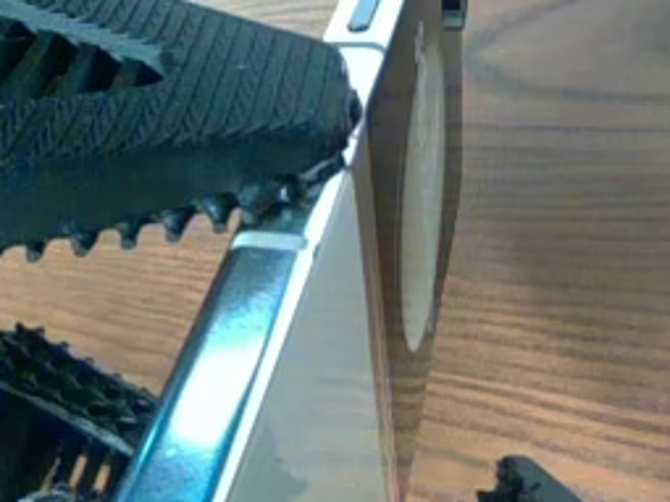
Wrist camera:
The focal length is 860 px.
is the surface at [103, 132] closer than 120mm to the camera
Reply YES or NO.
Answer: YES
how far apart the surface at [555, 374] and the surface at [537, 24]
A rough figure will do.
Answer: approximately 166mm
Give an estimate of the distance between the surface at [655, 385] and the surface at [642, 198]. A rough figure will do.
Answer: approximately 71mm
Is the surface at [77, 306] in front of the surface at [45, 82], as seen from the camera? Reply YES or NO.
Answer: NO
